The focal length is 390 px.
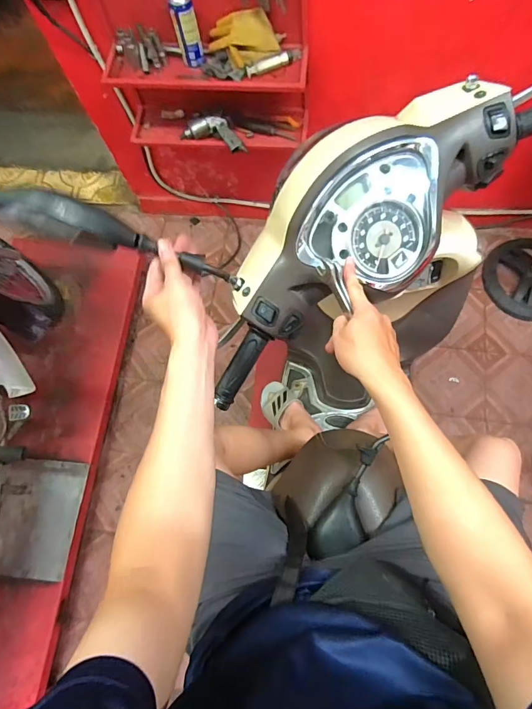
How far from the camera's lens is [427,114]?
0.520 meters

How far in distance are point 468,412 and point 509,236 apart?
0.921 meters

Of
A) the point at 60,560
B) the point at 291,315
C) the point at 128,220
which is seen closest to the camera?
the point at 291,315

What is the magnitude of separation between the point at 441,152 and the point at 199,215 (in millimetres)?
1604

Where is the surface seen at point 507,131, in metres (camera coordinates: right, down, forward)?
(0.294, -0.267, 0.477)

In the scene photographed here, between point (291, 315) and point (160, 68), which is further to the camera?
point (160, 68)

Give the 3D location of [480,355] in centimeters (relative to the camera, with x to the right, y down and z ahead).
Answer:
(90.6, 1.0, 158.2)

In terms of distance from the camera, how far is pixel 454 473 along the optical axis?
0.350 m

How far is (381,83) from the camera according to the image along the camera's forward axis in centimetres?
137.4

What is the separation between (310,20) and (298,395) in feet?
3.572

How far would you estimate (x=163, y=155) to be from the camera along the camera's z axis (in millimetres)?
1717

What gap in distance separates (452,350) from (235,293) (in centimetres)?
129.9

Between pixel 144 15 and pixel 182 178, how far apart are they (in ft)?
1.857

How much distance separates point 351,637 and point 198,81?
1.448 meters

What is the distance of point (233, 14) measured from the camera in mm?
1235

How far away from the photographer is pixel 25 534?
4.509 feet

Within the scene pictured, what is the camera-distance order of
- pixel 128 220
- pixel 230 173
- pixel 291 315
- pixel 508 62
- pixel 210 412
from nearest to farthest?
1. pixel 210 412
2. pixel 291 315
3. pixel 508 62
4. pixel 230 173
5. pixel 128 220

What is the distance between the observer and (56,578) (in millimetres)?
1440

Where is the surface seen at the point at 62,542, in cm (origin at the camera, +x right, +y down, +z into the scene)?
(-73.4, 69.4, 146.2)

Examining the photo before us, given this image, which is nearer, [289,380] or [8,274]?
[289,380]

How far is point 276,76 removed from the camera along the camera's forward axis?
1.266 metres

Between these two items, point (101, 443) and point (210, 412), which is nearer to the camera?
point (210, 412)

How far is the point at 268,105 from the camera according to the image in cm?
139.1
